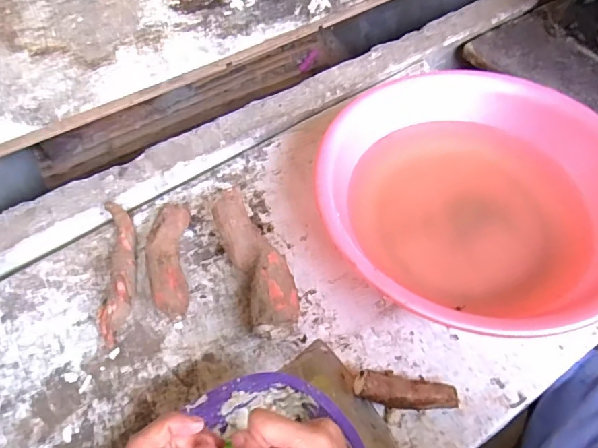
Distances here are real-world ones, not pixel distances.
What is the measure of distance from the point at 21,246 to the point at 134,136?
3.083 feet

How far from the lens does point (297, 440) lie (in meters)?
0.32

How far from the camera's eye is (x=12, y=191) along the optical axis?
3.439 ft

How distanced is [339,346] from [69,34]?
818mm

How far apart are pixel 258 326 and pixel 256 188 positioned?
25.3 cm

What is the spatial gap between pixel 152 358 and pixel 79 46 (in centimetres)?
65.5

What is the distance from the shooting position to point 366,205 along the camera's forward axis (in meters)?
0.68

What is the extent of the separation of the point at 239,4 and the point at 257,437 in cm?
90.8

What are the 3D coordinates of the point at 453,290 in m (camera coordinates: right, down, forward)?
(0.207, 0.089, 0.641)

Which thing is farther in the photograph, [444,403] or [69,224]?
[69,224]

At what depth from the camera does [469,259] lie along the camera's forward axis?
0.67 metres

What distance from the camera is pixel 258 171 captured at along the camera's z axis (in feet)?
2.56

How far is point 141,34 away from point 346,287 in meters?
0.66

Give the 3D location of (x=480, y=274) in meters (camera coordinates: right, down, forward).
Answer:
(0.251, 0.070, 0.662)

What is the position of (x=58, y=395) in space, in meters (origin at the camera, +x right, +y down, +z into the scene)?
(-0.302, 0.215, 0.588)

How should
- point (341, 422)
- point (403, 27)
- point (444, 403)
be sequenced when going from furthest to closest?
point (403, 27), point (444, 403), point (341, 422)

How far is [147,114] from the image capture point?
1.59 m

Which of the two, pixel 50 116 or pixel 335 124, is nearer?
pixel 335 124

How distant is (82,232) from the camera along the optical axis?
739 millimetres

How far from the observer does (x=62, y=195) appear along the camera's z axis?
750mm

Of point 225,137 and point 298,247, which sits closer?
point 298,247

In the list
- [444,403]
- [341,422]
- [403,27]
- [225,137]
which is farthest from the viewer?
[403,27]

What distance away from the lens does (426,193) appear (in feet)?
2.35
